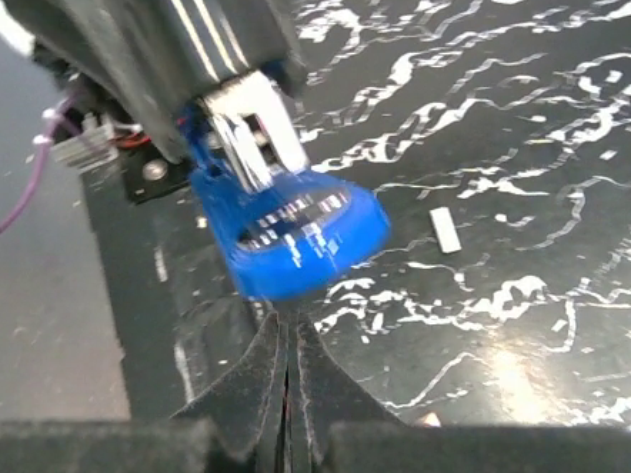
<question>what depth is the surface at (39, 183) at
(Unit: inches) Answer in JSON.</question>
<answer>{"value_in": 21.3}</answer>
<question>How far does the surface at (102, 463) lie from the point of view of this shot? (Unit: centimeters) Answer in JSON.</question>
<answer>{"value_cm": 3.1}</answer>
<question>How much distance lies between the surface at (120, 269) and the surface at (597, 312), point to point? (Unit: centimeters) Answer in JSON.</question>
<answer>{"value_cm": 38.8}</answer>
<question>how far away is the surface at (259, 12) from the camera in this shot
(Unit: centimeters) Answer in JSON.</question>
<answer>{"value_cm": 10.8}</answer>
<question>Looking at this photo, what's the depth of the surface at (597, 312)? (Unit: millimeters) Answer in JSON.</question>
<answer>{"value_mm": 408}</answer>
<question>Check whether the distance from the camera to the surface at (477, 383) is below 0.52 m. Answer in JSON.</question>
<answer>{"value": true}</answer>
